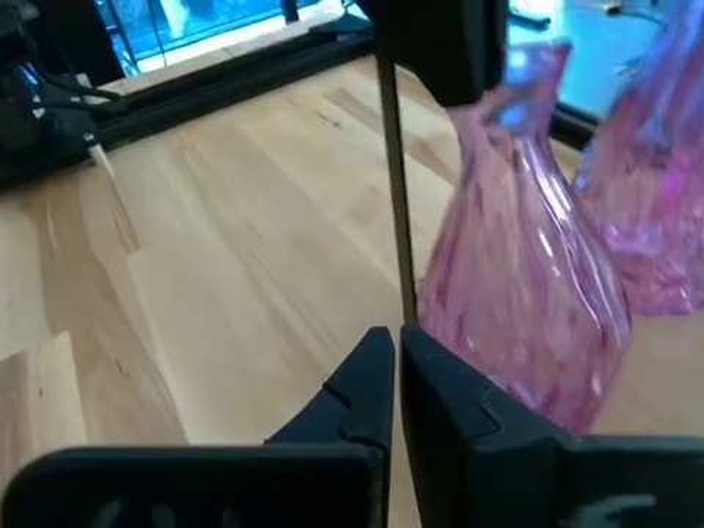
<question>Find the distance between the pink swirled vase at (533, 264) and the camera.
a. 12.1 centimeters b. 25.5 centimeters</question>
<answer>a. 12.1 centimeters</answer>
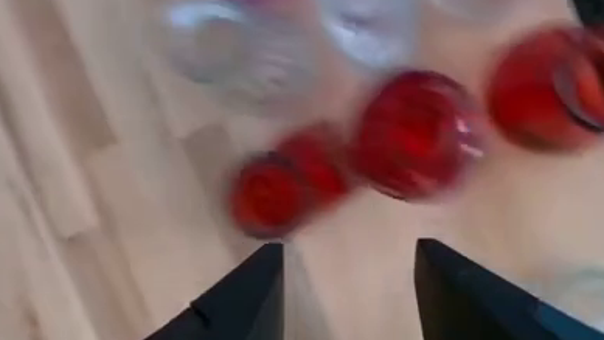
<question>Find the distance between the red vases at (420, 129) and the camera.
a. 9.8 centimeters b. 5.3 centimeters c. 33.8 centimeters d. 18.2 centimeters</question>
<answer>d. 18.2 centimeters</answer>
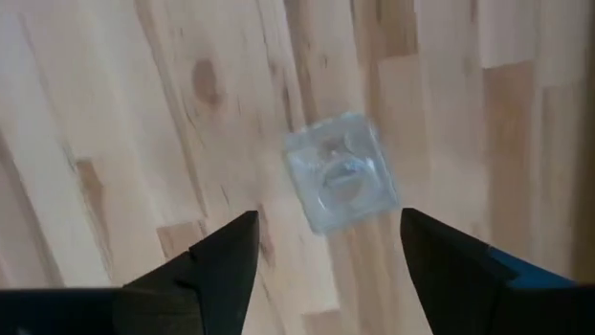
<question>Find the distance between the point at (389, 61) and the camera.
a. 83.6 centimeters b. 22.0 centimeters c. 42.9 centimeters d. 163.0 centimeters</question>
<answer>b. 22.0 centimeters</answer>
